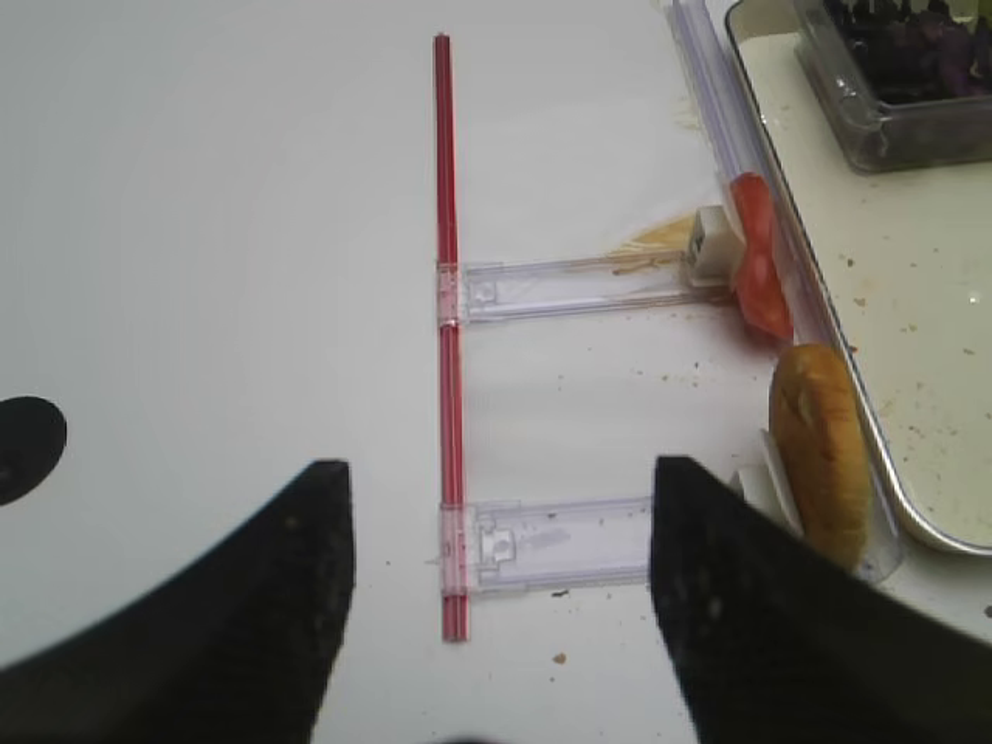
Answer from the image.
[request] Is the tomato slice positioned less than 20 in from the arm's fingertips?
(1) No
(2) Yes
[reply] 2
